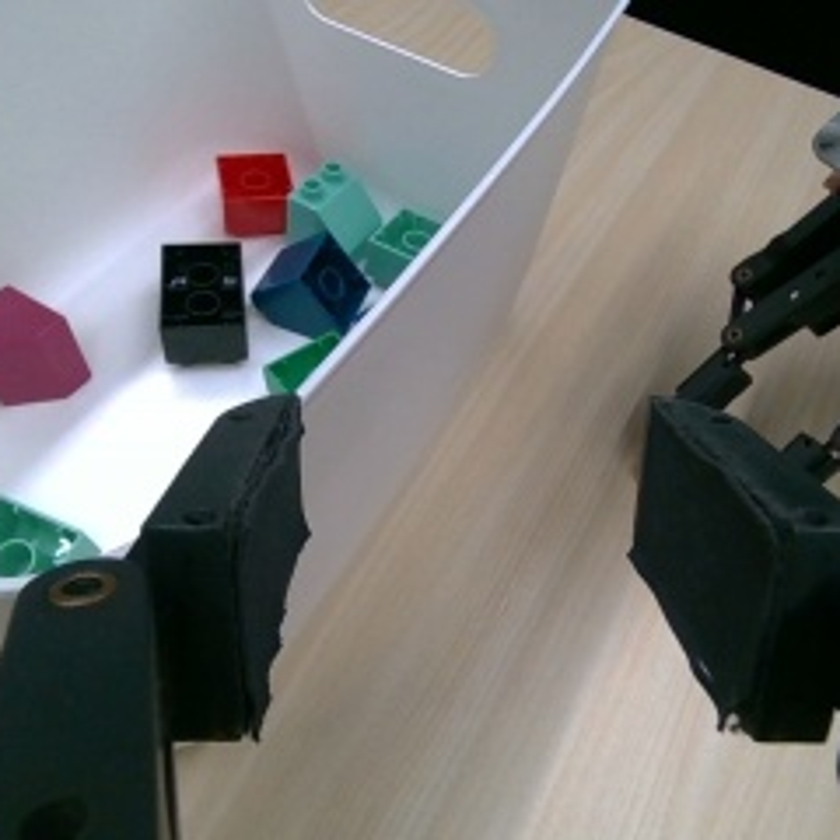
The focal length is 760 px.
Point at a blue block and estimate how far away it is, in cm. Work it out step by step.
Location: (306, 285)
Edges: (278, 326), (348, 257)
Apparent size = √((348 − 278)² + (326 − 257)²) = 98 px
Actual size ≈ 4.1 cm
Distance from the camera = focal length × actual size ÷ apparent size = 760 × 4.1 ÷ 98 = 31.8 cm
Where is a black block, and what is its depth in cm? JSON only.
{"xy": [201, 306], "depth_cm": 29.3}
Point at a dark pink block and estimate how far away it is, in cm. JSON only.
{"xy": [22, 344], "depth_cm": 26.2}
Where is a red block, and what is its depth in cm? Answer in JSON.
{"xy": [250, 194], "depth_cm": 33.3}
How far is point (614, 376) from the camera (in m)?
0.329
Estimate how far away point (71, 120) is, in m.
0.286
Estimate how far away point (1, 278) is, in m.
0.289
